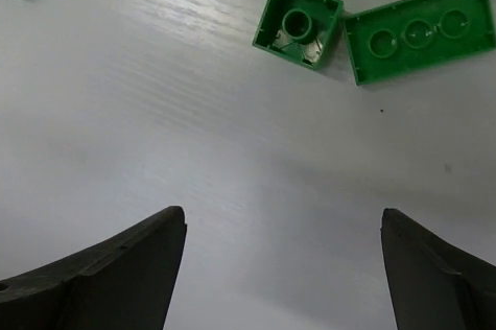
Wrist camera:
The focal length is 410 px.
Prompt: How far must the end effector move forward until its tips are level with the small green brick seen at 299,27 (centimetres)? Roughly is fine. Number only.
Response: 8

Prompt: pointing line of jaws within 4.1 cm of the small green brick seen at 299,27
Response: yes

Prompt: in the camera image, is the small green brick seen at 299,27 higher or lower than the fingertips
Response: higher

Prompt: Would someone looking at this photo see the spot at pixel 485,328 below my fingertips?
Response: yes

